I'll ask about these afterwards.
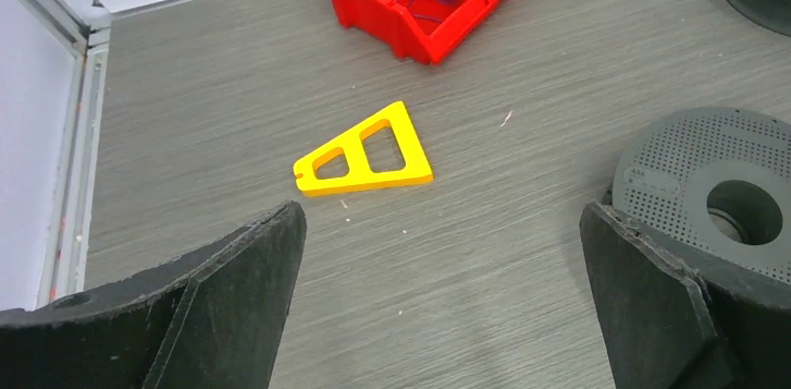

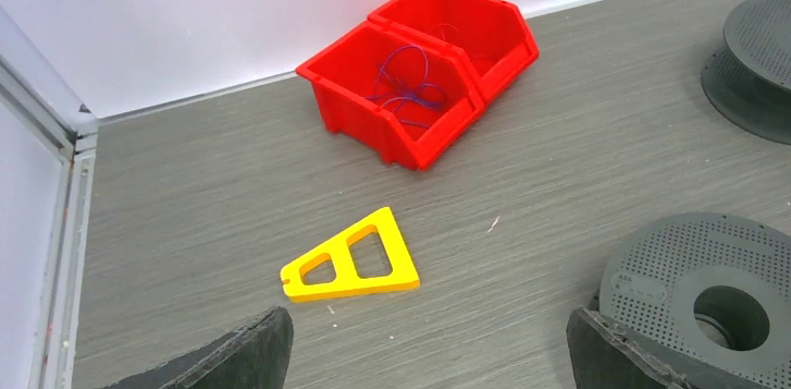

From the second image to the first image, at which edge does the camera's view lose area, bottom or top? Top
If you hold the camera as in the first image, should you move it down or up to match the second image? Up
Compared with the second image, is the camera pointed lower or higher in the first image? Lower
